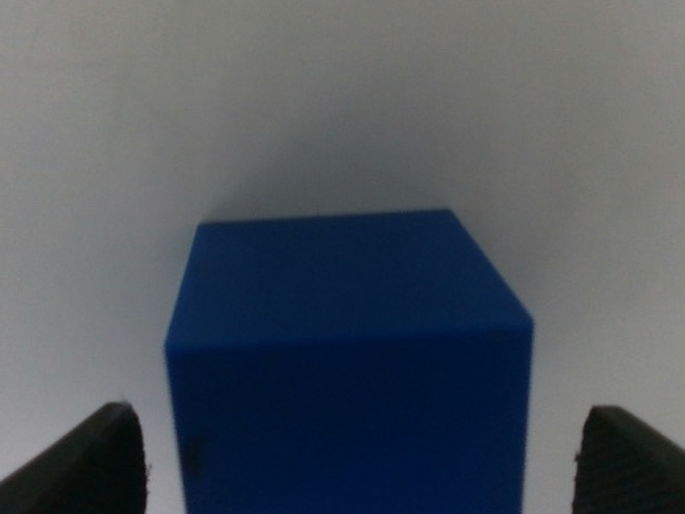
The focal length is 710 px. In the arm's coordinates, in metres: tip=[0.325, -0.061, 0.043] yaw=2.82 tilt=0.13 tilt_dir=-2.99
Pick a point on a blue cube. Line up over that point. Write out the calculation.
Blue cube: at (348, 345)
Spot straight below the gripper: (357, 462)
Error right in the picture ≈ -0.004 m
Error up in the picture ≈ 0.028 m
Picture right, in the arm's axes = (cos(yaw), sin(yaw)) = (cos(2.82), sin(2.82)) = (-0.949, 0.316)
Picture up, in the arm's axes = (-sin(yaw), cos(yaw)) = (-0.316, -0.949)
Move = error right * picture right + error up * picture up = -0.004 * (-0.949, 0.316) + 0.028 * (-0.316, -0.949) = (-0.005, -0.028) m
Target = tip + move = (0.325, -0.061) + (-0.005, -0.028) = (0.320, -0.089) m
Distance to move = sqrt((-0.005)^2 + (-0.028)^2) = 0.028 m
Already lined up (within 0.02 m)? 0.028 >= 0.02, so no
